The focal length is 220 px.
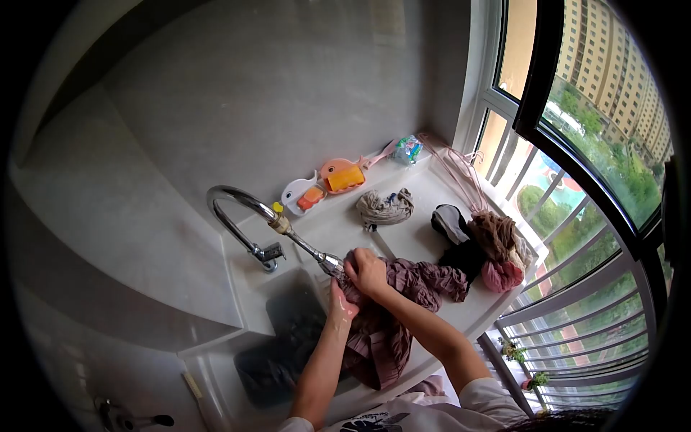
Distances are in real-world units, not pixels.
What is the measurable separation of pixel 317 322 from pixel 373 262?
311 millimetres

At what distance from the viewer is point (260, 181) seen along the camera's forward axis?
62.3cm

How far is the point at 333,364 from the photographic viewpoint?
1.322 ft

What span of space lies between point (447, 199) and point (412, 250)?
23.2 centimetres

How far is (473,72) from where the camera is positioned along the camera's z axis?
0.514 meters

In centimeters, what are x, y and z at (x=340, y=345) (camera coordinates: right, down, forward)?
(0.0, 30.0, 43.8)

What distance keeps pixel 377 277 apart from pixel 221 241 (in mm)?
526

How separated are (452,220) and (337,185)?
14.02 inches

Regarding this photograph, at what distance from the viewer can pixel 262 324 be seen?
579mm

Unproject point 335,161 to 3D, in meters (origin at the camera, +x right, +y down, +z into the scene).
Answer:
(-0.016, -0.164, 0.695)

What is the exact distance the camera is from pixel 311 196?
68.1 centimetres

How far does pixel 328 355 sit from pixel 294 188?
18.73 inches

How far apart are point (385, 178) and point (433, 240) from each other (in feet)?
0.846

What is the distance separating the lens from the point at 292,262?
67.8cm

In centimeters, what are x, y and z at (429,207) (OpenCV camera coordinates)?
(28.8, -1.9, 68.1)

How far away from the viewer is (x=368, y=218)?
26.26 inches

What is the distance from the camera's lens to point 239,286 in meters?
0.601

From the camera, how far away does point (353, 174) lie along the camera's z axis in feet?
2.235
